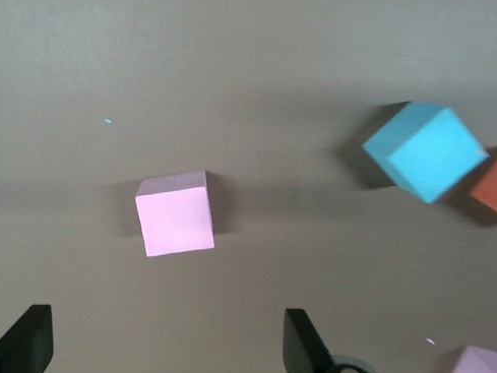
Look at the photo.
Which way, left or right in the camera's view, would the pink block at (173, 204) move if kicked on the side turned toward the orange block at (493, 190)? left
Suppose the light blue block at (424, 148) gets nudged to the left in the picture; would it end up more centred? yes
Where should a robot be, right or left of the light blue block at (424, 148), to pull it away from the side edge of the picture it's nearest? left
If the pink block at (173, 204) shifted slightly right in the frame, would the horizontal distance between the pink block at (173, 204) and the orange block at (493, 190) shrink? yes
